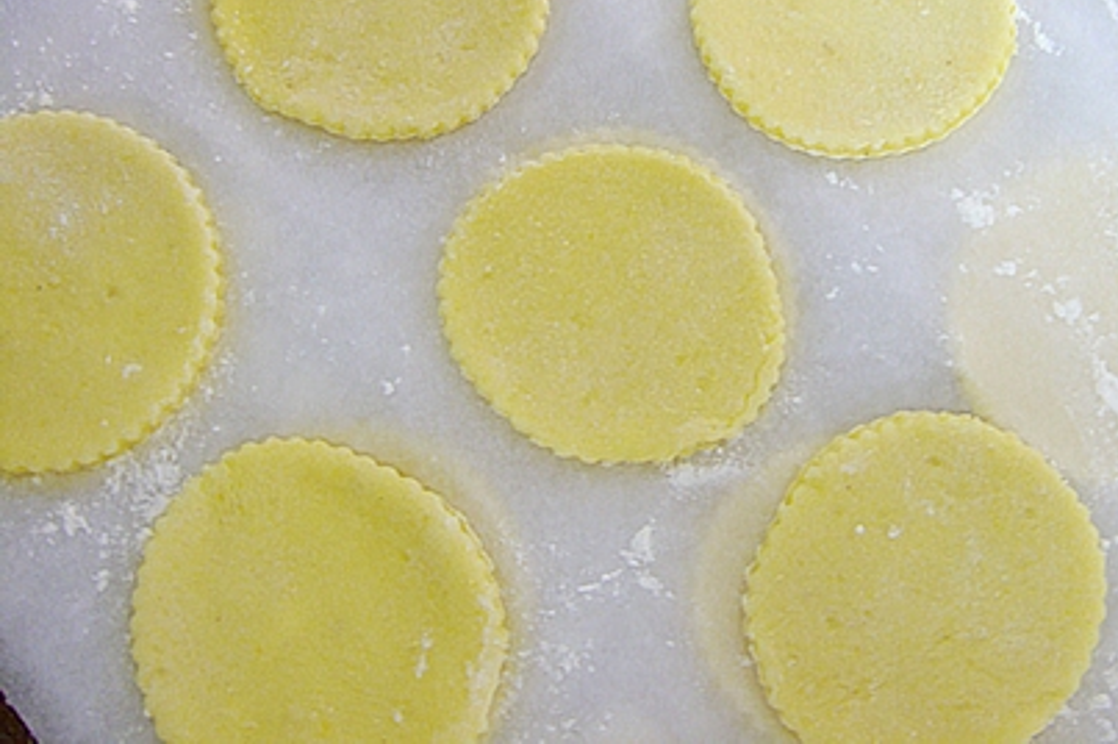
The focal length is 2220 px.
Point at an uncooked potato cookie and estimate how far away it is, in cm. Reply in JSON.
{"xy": [614, 303], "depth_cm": 46.2}
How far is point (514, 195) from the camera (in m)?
0.466
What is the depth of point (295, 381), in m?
0.452
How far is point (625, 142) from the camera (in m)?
0.481
